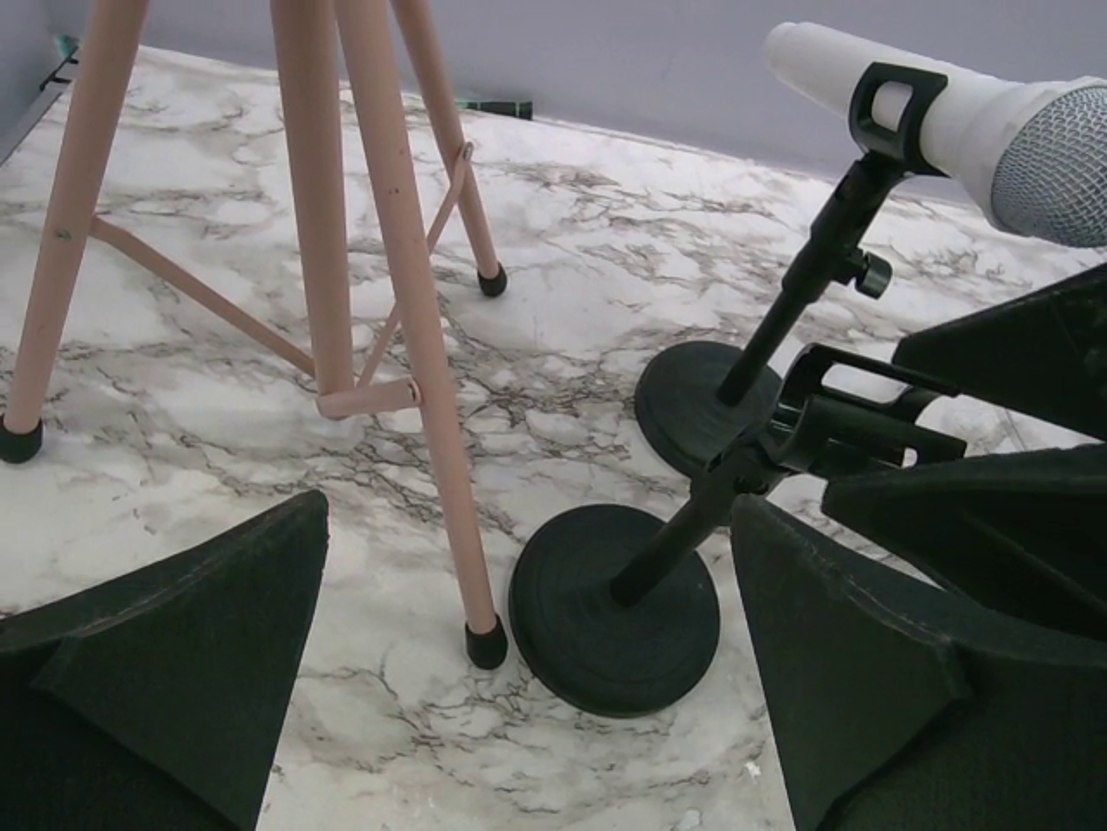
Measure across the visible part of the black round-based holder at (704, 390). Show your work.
True span ≈ 24.0 cm
Edge pixels: (666, 462), (945, 86)
Apparent span = √((945 − 666)² + (462 − 86)²) = 468 px
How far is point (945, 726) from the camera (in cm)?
6.8
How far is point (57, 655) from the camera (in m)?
0.069
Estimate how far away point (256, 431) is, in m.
0.378
